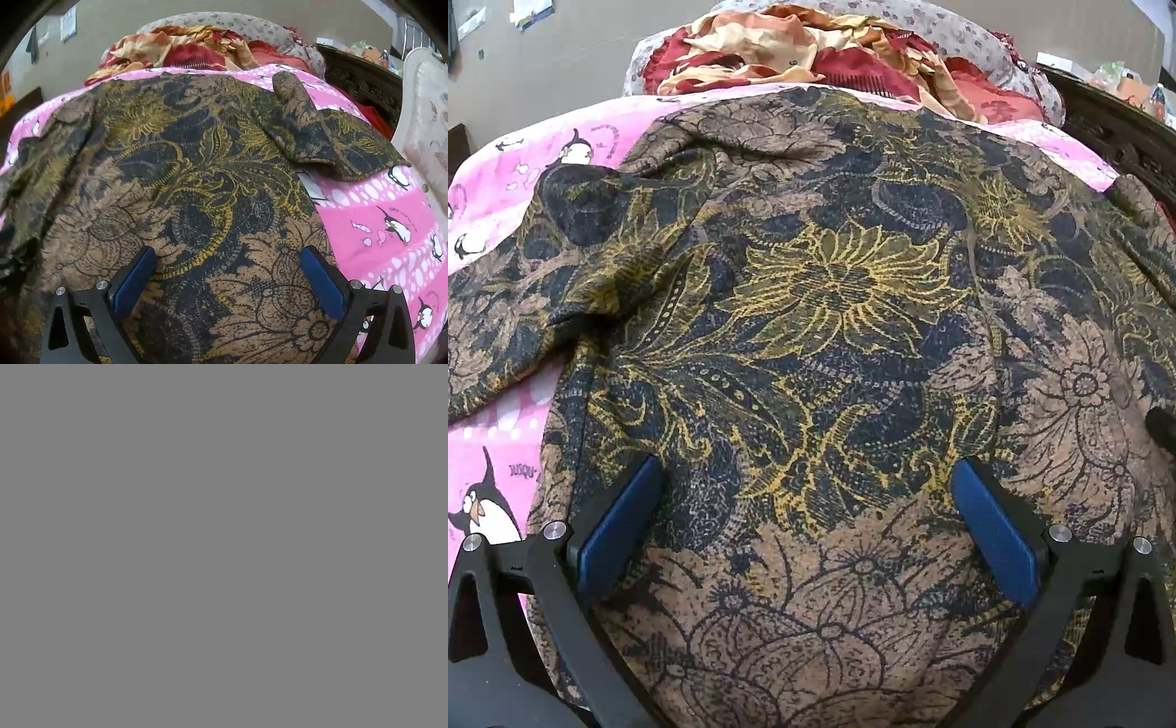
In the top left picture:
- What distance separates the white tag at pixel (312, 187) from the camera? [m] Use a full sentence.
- The white tag at pixel (312, 187) is at a depth of 0.157 m.
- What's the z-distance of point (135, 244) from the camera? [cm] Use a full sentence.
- In this image, the depth of point (135, 244) is roughly 10.4 cm.
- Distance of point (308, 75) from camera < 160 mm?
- no
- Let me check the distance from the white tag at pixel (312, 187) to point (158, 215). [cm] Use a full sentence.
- As the crow flies, the white tag at pixel (312, 187) to point (158, 215) is 14.3 cm.
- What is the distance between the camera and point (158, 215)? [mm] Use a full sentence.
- The distance between the lens and point (158, 215) is 122 mm.
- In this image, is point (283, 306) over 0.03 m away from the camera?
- yes
